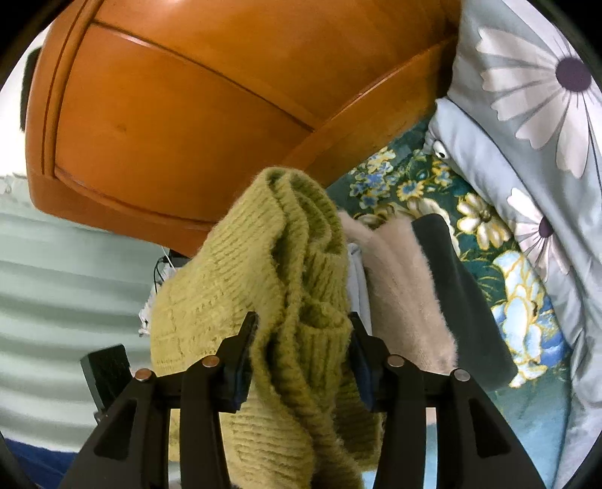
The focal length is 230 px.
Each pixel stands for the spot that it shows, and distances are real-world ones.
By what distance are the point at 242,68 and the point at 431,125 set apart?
0.257 meters

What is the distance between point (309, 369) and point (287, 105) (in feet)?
0.976

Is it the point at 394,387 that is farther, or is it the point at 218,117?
the point at 218,117

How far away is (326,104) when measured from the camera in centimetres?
26.7

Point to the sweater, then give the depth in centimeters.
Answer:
(286, 263), 9.6 centimeters

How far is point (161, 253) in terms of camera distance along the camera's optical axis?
76.4 cm

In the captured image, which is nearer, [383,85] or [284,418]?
[284,418]

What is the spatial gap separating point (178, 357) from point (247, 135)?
0.931 ft

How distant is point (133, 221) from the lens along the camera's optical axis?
14.45 inches

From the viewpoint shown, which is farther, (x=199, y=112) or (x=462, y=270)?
(x=199, y=112)

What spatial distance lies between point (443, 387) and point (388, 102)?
0.368 meters

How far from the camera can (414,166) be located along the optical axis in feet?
1.072

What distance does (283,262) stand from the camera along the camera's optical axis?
9.7cm

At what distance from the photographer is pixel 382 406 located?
0.201 feet

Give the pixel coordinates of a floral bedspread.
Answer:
(485, 230)

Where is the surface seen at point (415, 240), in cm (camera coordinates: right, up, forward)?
(11.0, 1.5, 19.9)

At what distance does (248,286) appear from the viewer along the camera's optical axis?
117 mm

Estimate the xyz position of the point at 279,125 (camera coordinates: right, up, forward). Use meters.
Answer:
(-0.027, 0.182, 0.283)

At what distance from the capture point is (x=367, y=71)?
0.732 ft

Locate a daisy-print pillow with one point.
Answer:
[527, 113]
